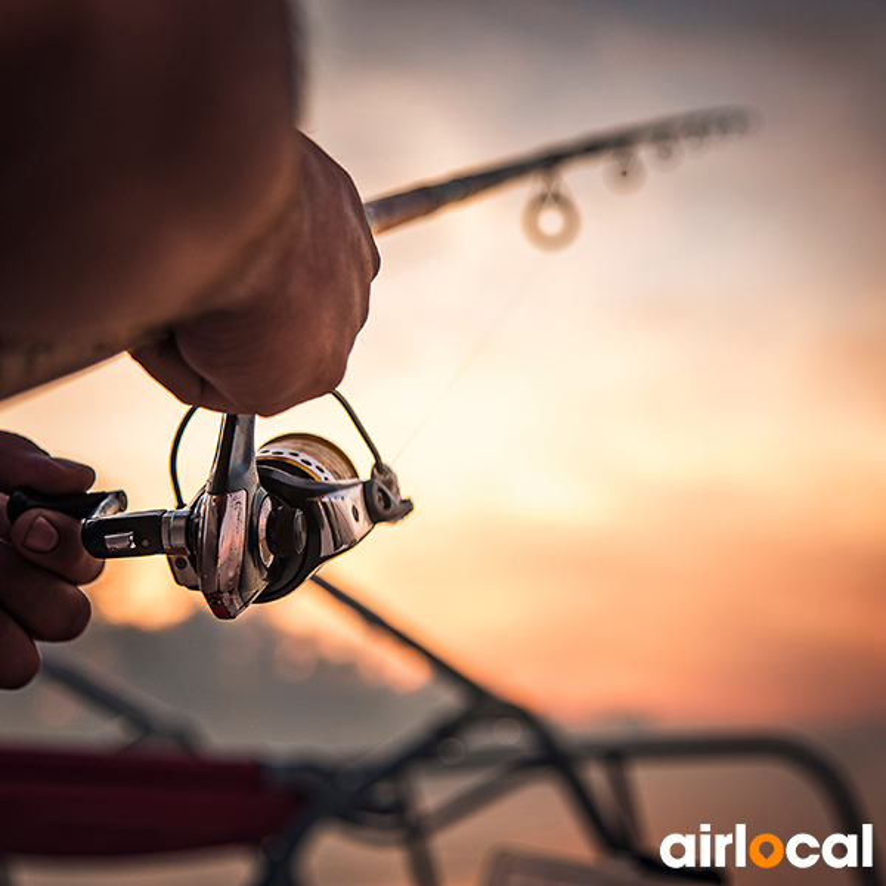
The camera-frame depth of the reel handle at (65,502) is 0.525 metres.
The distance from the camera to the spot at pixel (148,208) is 0.331 metres.
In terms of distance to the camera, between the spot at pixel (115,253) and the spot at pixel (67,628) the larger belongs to the spot at pixel (67,628).
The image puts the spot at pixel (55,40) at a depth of 0.313 metres.
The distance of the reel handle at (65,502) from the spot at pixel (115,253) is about 0.213 metres.
